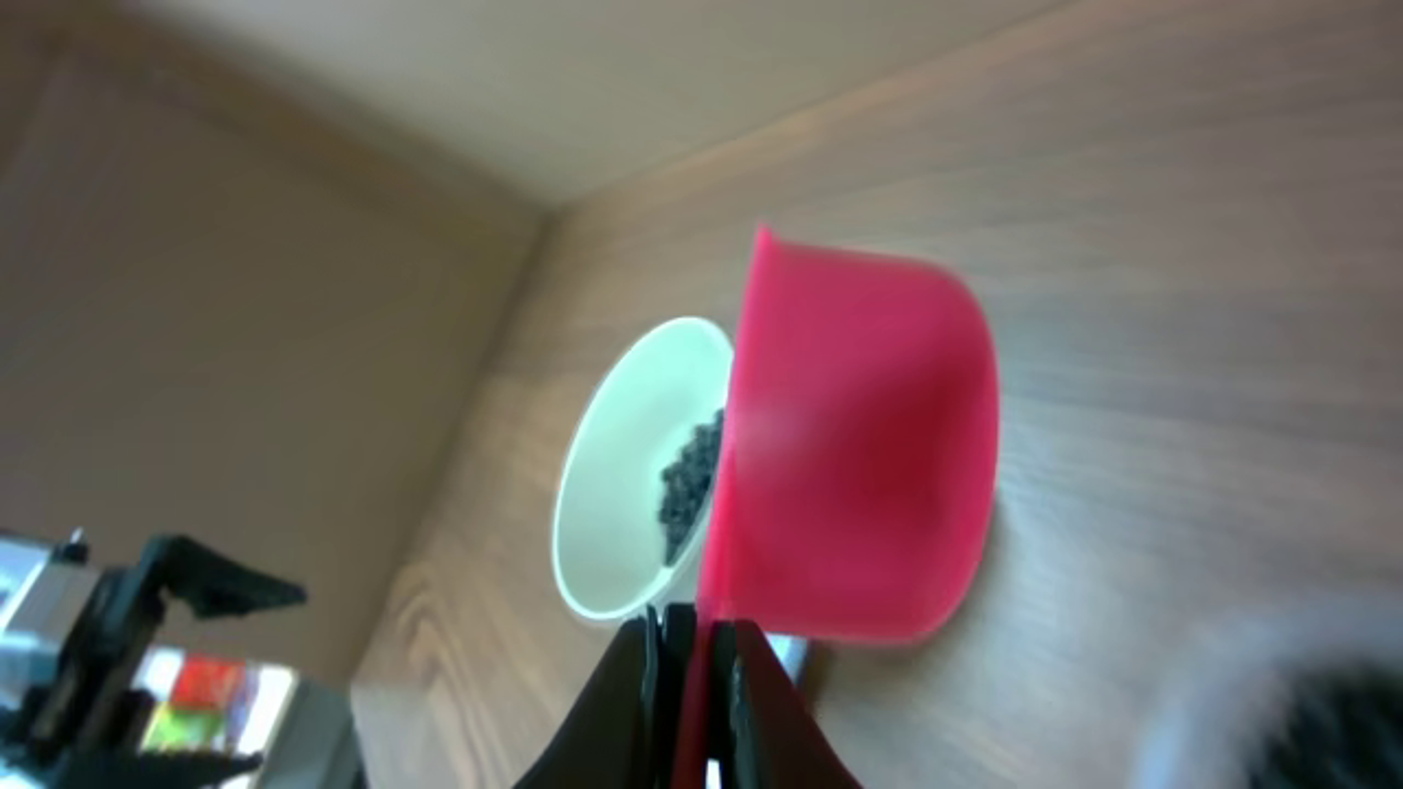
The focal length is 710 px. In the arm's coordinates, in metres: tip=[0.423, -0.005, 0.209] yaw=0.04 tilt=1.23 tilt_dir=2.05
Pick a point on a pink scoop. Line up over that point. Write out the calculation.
Pink scoop: at (820, 527)
Going straight down, the gripper lands at: (1261, 780)
Gap right in the image ~ 0.000 m
Gap up in the image ~ 0.026 m
Image right, in the arm's axes = (cos(yaw), sin(yaw)) = (cos(0.04), sin(0.04)) = (0.999, 0.040)
Image up, in the arm's axes = (-sin(yaw), cos(yaw)) = (-0.040, 0.999)
Move = gap right * image right + gap up * image up = 0.000 * (0.999, 0.040) + 0.026 * (-0.040, 0.999) = (-0.001, 0.026) m
Goal = tip + move = (0.423, -0.005) + (-0.001, 0.026) = (0.422, 0.021) m
Distance to move = sqrt((-0.001)**2 + 0.026**2) = 0.026 m
Lined up to begin with (within 0.02 m)? 0.026 >= 0.02, so no
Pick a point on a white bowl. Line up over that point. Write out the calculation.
White bowl: at (660, 395)
Going straight down, the gripper lands at: (1261, 780)
Gap right in the image ~ -0.225 m
Gap up in the image ~ 0.226 m
Image right, in the arm's axes = (cos(yaw), sin(yaw)) = (cos(0.04), sin(0.04)) = (0.999, 0.040)
Image up, in the arm's axes = (-sin(yaw), cos(yaw)) = (-0.040, 0.999)
Move = gap right * image right + gap up * image up = -0.225 * (0.999, 0.040) + 0.226 * (-0.040, 0.999) = (-0.234, 0.217) m
Goal = tip + move = (0.423, -0.005) + (-0.234, 0.217) = (0.189, 0.212) m
Distance to move = sqrt((-0.234)**2 + 0.217**2) = 0.319 m
Lined up to begin with (within 0.02 m)? 0.319 >= 0.02, so no
